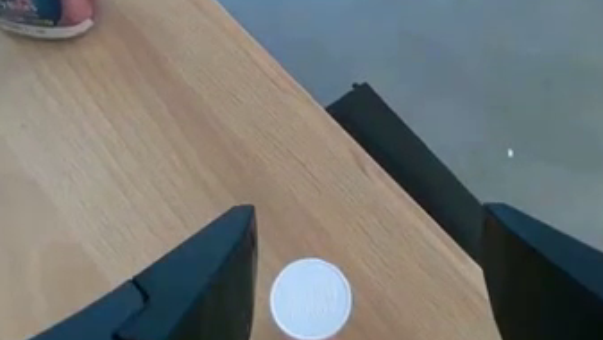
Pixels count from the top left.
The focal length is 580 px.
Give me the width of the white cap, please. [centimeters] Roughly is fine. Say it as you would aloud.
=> Three centimetres.
